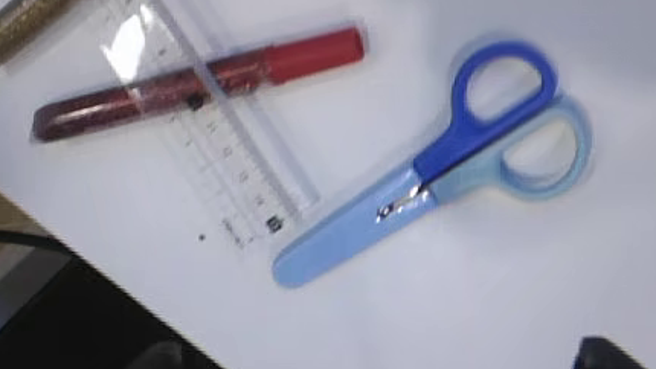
In the camera's view, would moving the gripper a little to the left bring it sideways nearer to the ruler at x=249, y=180?
1) no
2) yes
Answer: 2)
If I crop a thin strip at a time from the right side, which of the blue scissors at x=463, y=160 or the ruler at x=249, y=180 stays in the picture longer?
1) the blue scissors
2) the ruler
Answer: 2)
On which side should I place a label so it stays clear of the blue scissors at x=463, y=160, left or right?
1) left
2) right
Answer: 1)
